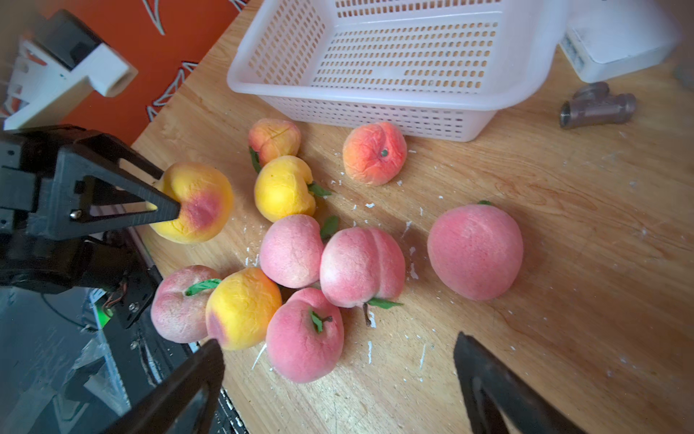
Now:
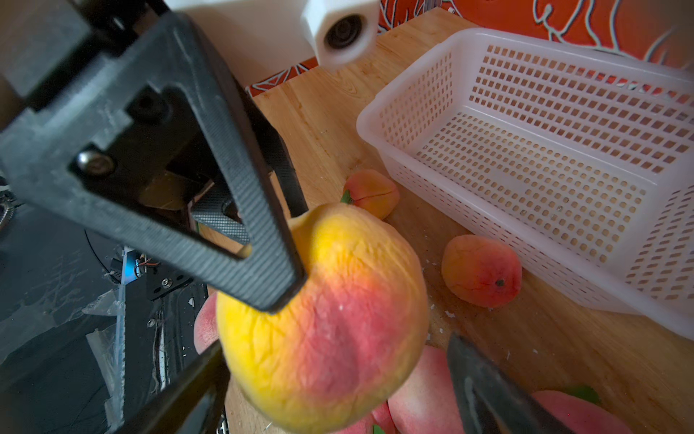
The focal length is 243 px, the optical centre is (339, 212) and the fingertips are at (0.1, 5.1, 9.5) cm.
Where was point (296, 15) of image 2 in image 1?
out of view
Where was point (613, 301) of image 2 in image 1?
[480, 115]
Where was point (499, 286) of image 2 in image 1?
[385, 157]
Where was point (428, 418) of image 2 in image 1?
[339, 278]
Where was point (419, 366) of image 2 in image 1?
[328, 246]
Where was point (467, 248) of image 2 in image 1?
[350, 139]
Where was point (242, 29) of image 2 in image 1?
out of view
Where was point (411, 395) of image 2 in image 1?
[326, 268]
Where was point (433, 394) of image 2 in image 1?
[339, 258]
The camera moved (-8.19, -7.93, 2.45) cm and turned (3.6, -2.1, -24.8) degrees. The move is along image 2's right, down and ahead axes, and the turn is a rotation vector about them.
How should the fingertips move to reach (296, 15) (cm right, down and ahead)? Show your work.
In image 1: out of view, so can't triangulate
Depth by eye: about 8.2 cm
Right of the camera: about -1.5 cm
Down from the camera: about -6.2 cm
Offset = (right, down, depth) - fingertips = (-1.5, -6.2, 8.2) - (0.1, 5.1, 9.5) = (-1.6, -11.3, -1.3) cm
Between the fingers? no
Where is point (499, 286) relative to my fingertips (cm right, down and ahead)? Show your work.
In image 1: (385, 157)
Lens distortion: small
Corrected for the turn = (385, 157) rotated by (-3.6, 2.1, 24.8) degrees = (409, 198)
Parallax in x = 409 - 499 = -90 px
Pixels from centre = 409 - 339 = 70 px
Depth = (focal length * move right - pixels from centre * move ahead) / parallax = (243 * (-8.19) - 70 * 2.45) / (-90) = (-1990.17 - 171.5) / (-90) = -2161.67 / (-90) = 24.0 cm
Right of the camera: about 15.8 cm
Down from the camera: about 6.9 cm
Offset = (right, down, depth) - fingertips = (15.8, 6.9, 24.0) - (0.1, 5.1, 9.5) = (15.7, 1.8, 14.5) cm
Between the fingers? no
